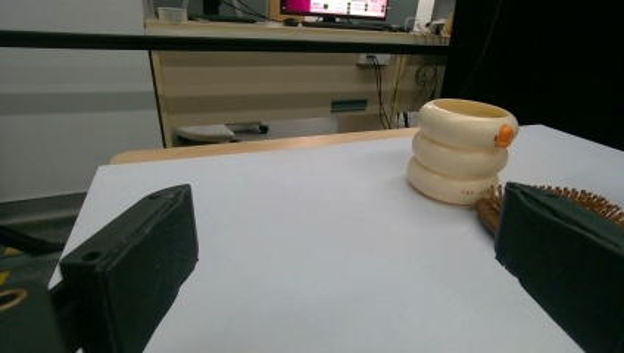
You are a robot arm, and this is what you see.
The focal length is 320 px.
distance camera pixel <378, 22>
Give it in centimetres.
Answer: 178.8
Please determine how far apart pixel <234, 321> and pixel <277, 90> are. Give it in centimetres.
Answer: 138.2
which of pixel <565, 319> and pixel <443, 59> does the camera see from farther away
Answer: pixel <443, 59>
Pixel <234, 321> — depth, in centimetres?
Answer: 20.1
Can you see whether pixel <277, 90> or pixel <147, 163> is farther from the camera?
Answer: pixel <277, 90>
If I'm looking through this camera, how far away is pixel <34, 246>, in centimetres?
Answer: 111.0
